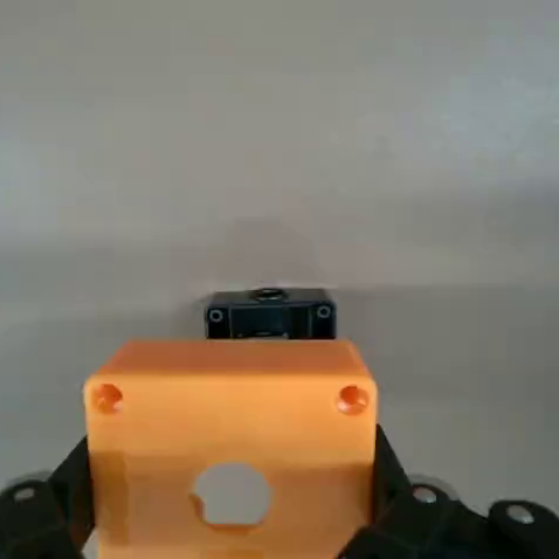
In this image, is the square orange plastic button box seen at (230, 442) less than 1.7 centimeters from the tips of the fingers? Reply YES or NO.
NO
